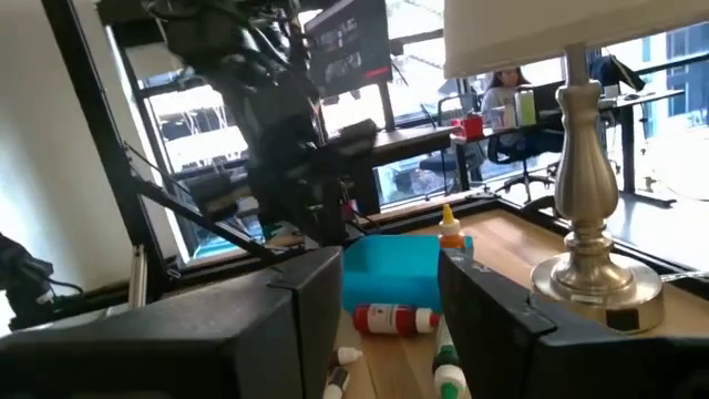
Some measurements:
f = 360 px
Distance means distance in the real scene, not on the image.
| straight-line distance point (63,300) to point (666,20) | 99.8 cm |
| point (283,286) camera range | 6.8 cm |
| closest to lens, point (666,20) or point (63,300) | point (666,20) |
| point (603,61) depth (from camera) | 318.0 cm |
| how much farther point (145,55) is than point (17,314) | 261.5 cm |
| camera-to-point (668,83) distance | 360.8 cm |
| est. distance point (668,83) to point (17,314) | 496.2 cm |
| range point (145,55) to point (283,286) | 403.6 cm |
